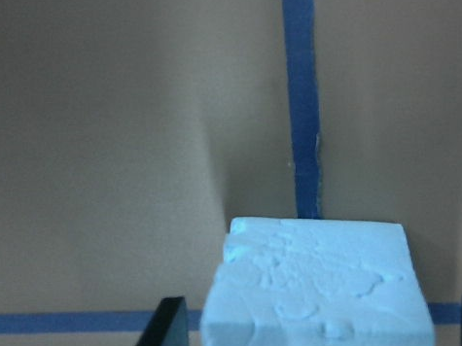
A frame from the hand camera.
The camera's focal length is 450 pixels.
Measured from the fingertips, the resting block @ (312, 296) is 4.1 cm away.
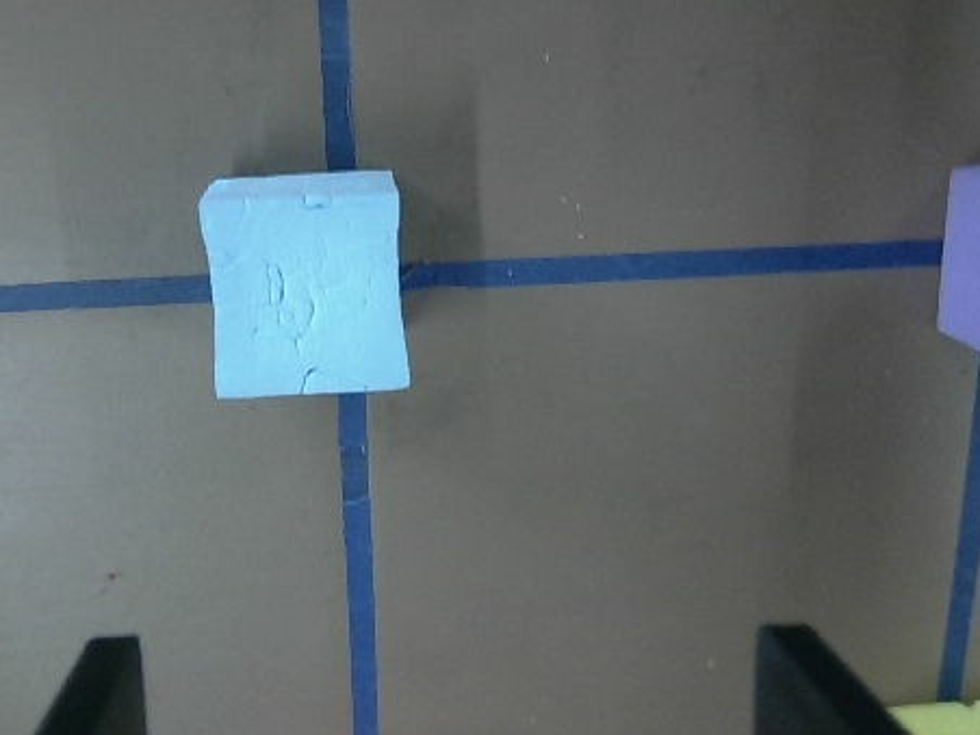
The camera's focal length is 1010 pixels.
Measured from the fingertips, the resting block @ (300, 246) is 15.4 cm away.
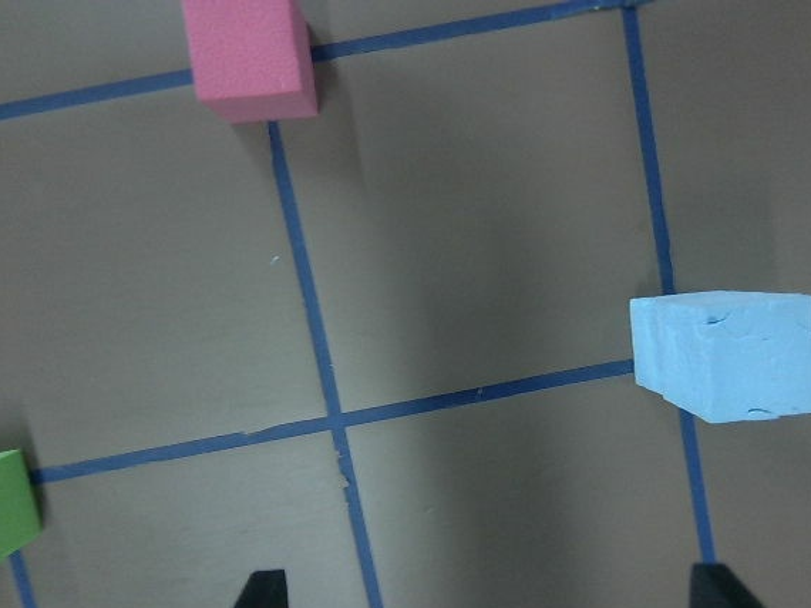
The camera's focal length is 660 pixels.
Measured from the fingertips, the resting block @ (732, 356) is 23.2 cm away.
